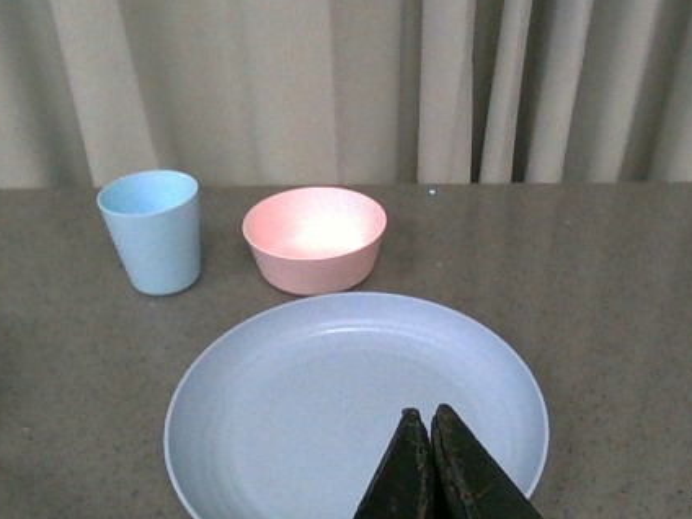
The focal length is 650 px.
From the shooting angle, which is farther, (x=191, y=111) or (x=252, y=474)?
(x=191, y=111)

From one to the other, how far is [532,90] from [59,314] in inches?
19.30

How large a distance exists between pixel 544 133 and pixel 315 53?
0.814ft

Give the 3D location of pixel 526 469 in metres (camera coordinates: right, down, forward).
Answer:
(0.099, 0.115, 0.348)

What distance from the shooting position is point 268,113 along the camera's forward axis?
0.669m

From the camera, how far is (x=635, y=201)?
662 millimetres

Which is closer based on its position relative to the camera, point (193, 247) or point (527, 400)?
point (527, 400)

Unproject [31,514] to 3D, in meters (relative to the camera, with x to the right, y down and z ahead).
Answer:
(-0.174, 0.142, 0.362)

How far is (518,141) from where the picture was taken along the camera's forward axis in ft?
2.290

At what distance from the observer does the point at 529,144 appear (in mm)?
692

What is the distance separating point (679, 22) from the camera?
635 millimetres

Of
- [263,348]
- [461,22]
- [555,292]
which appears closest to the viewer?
[263,348]

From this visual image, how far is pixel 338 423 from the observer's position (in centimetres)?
40.2

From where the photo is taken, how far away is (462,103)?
646 mm

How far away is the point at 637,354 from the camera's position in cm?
45.8

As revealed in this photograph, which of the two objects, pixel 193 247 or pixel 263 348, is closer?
pixel 263 348

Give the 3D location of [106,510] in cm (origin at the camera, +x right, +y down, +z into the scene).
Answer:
(-13.3, 14.0, 36.2)

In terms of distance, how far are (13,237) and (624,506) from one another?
56.7cm

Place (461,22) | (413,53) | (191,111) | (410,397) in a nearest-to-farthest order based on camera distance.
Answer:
(410,397)
(461,22)
(413,53)
(191,111)

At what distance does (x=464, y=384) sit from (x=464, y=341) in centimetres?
3.2

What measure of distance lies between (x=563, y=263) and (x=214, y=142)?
1.282 ft

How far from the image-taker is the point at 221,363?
42.7cm

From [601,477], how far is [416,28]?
1.493 ft
